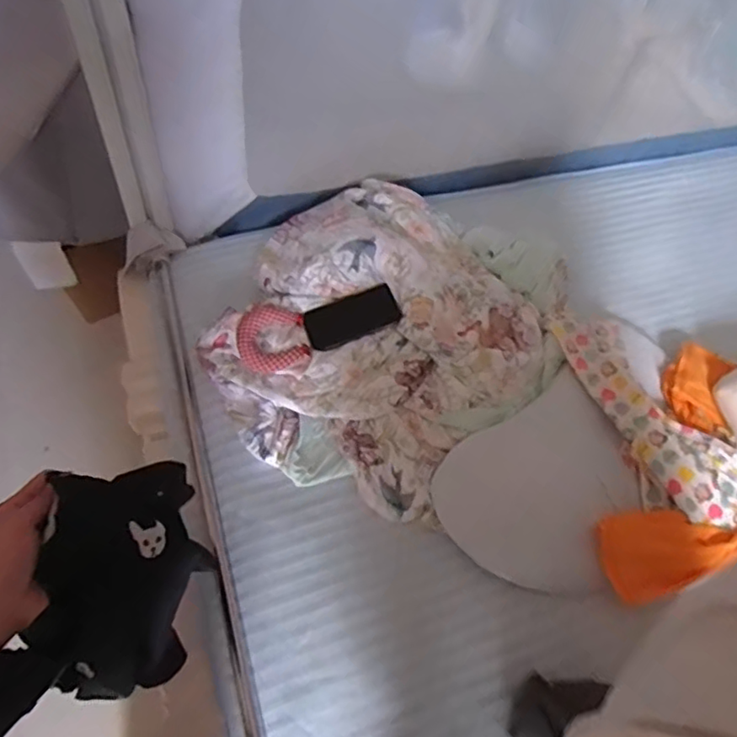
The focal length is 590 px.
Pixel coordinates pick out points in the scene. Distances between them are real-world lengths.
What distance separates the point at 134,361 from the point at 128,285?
0.576ft

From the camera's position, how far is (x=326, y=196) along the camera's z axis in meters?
1.201

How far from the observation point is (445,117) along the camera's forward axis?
2170 millimetres

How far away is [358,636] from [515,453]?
346 mm

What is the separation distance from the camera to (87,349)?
1707mm

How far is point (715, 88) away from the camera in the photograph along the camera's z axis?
1554 mm

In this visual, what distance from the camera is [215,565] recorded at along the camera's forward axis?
86.9 cm

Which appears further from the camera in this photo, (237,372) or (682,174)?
(682,174)

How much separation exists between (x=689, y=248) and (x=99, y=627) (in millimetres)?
1275

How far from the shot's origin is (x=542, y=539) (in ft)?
2.897

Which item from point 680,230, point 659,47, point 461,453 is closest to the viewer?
point 461,453

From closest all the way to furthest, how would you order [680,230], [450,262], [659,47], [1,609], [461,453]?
[1,609]
[461,453]
[450,262]
[680,230]
[659,47]

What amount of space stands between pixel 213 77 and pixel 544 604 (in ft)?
3.046

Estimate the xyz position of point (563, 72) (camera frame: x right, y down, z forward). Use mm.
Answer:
(627, -952, 1866)

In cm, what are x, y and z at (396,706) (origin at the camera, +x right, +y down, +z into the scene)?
(3.7, 45.0, 80.9)

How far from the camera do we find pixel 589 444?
95.4 centimetres

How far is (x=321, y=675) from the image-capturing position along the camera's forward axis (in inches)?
31.96

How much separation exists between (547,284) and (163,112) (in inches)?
27.88

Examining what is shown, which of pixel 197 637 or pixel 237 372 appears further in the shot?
pixel 237 372

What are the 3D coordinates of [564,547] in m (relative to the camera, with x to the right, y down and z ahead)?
(0.288, 0.262, 0.883)

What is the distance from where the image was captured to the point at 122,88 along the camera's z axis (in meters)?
0.857

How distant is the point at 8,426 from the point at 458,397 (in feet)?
4.809

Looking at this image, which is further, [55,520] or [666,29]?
[666,29]
